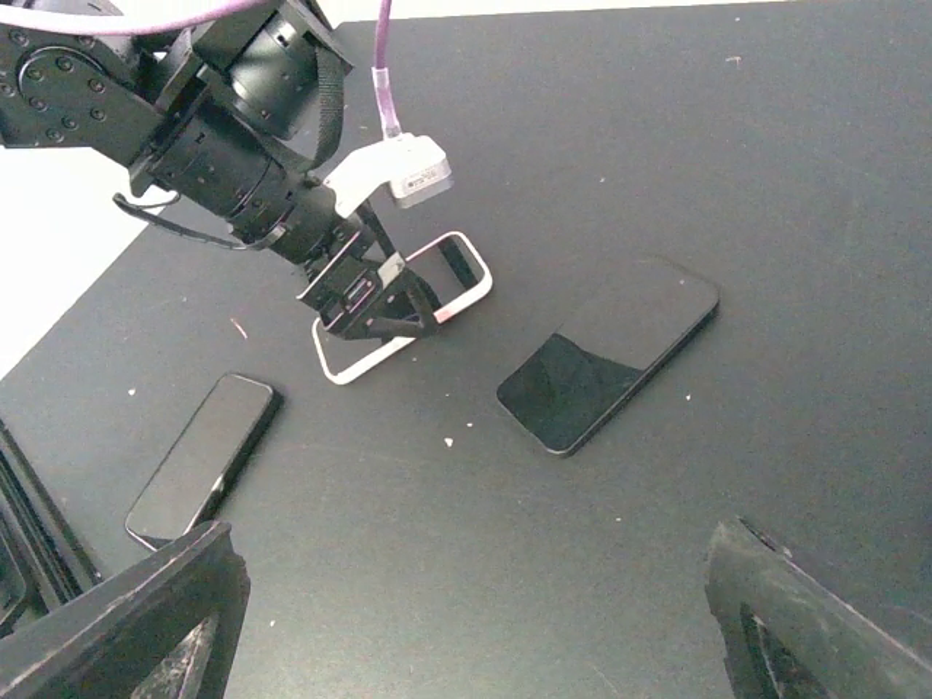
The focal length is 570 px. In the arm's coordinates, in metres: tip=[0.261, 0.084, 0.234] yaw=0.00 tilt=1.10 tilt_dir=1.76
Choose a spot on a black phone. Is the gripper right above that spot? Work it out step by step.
Black phone: at (645, 312)
Going straight down, the gripper lands at: (646, 680)
Offset right in the image ≈ 0.036 m
Offset up in the image ≈ 0.207 m
Image right, in the arm's axes = (cos(yaw), sin(yaw)) = (cos(0.00), sin(0.00)) = (1.000, 0.000)
Image up, in the arm's axes = (-sin(yaw), cos(yaw)) = (0.000, 1.000)
Move = offset right × image right + offset up × image up = 0.036 × (1.000, 0.000) + 0.207 × (0.000, 1.000) = (0.036, 0.207) m
Goal = tip + move = (0.261, 0.084) + (0.036, 0.207) = (0.297, 0.291) m
Length of the move = √(0.036² + 0.207²) = 0.210 m
Lined up (within 0.02 m)? 0.210 ≥ 0.02, so no
